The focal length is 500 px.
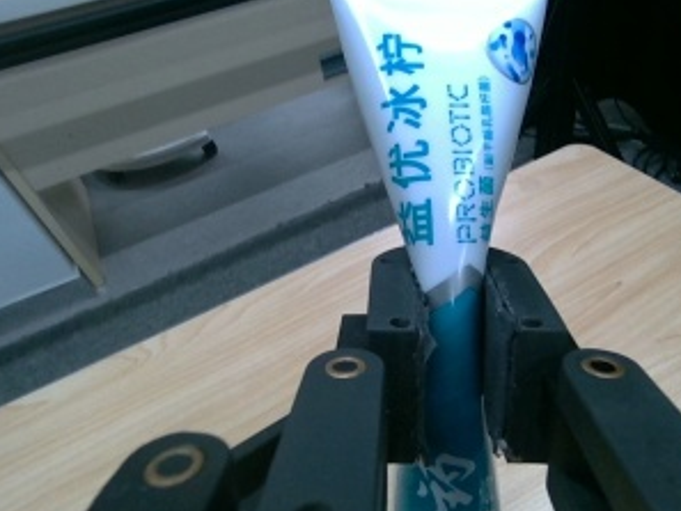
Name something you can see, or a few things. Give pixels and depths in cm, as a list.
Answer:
- white-and-teal toothpaste tube (441, 134): 8.6 cm

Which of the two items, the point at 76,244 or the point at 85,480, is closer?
the point at 85,480

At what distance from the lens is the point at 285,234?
150.8 cm

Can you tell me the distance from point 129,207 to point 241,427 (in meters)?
1.581

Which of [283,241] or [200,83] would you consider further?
[283,241]

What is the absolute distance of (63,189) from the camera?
1593mm

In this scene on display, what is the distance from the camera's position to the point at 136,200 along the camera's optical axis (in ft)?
5.924

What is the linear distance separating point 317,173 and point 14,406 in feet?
4.453

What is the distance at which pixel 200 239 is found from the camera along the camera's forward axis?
61.71 inches

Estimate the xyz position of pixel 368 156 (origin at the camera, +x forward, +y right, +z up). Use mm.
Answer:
(1719, 98, 339)

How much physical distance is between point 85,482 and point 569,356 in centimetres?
38.5

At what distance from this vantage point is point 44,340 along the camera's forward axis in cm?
138.9

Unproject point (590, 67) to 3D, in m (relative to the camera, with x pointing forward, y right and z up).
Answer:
(1.269, 0.668, 0.505)

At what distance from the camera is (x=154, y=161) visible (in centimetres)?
183.1

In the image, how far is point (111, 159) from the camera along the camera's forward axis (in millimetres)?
1319

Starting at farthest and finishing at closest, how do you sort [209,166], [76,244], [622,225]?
1. [209,166]
2. [76,244]
3. [622,225]

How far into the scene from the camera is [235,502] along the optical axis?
0.061 meters

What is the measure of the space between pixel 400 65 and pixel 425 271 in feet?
0.119
